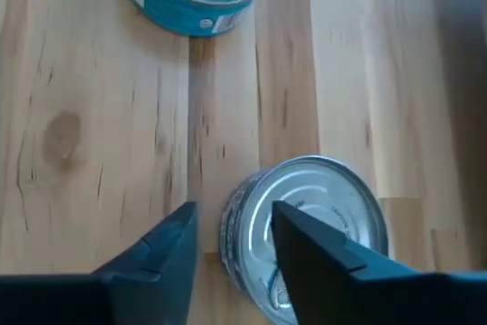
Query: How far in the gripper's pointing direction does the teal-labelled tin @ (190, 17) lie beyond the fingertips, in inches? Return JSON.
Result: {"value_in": 3.2}
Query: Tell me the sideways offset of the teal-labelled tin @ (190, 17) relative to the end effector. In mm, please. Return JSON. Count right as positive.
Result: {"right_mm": -22}
